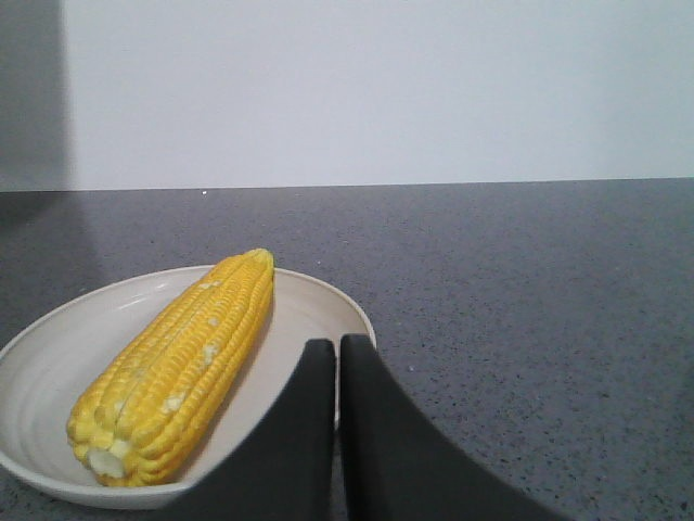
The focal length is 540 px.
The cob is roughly 5 cm across.
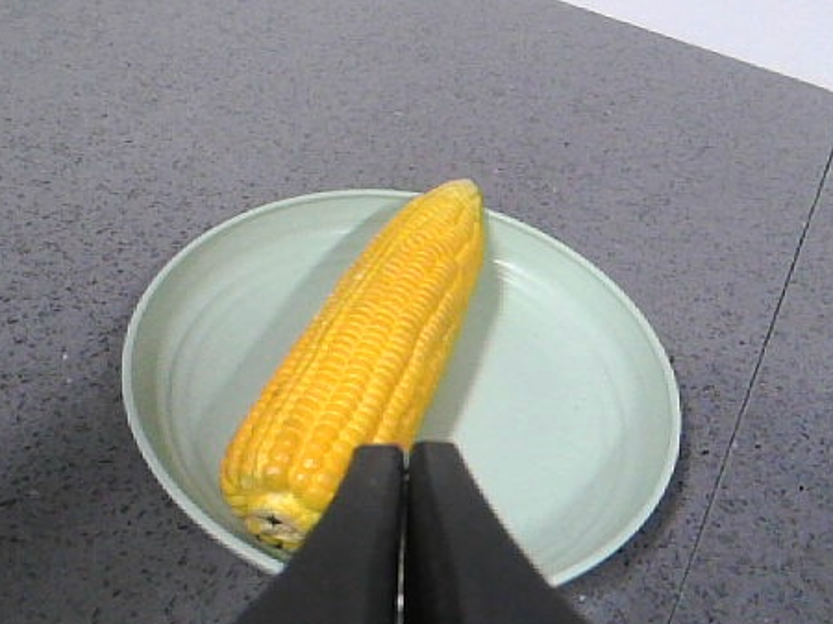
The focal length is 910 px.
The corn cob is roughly 5 cm across.
